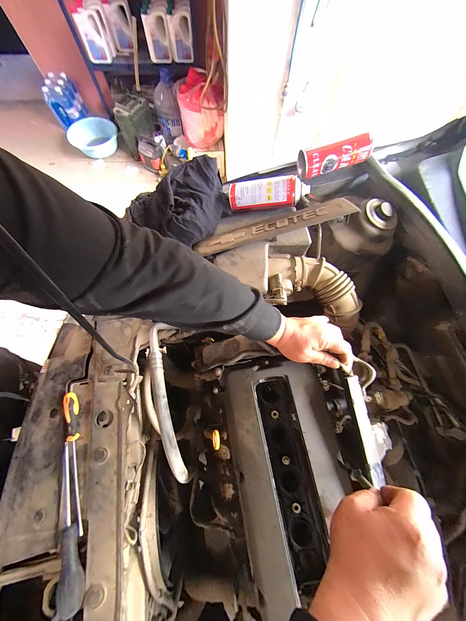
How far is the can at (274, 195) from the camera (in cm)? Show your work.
Opposite edges: (228, 197), (310, 188)
True size parallel to the image plane ≈ 19.7 cm
Apparent size = √((310 − 228)² + (197 − 188)²) = 82 px
Focal length ≈ 200 px
Distance = focal length × true size / apparent size = 200 × 19.7 / 82 = 48.0 cm
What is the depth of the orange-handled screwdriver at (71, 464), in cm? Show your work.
Opposite edges: (73, 392), (77, 538)
True size parallel to the image plane ≈ 26.4 cm
Apparent size = √((77 − 73)² + (538 − 392)²) = 146 px
Distance = focal length × true size / apparent size = 200 × 26.4 / 146 = 36.2 cm
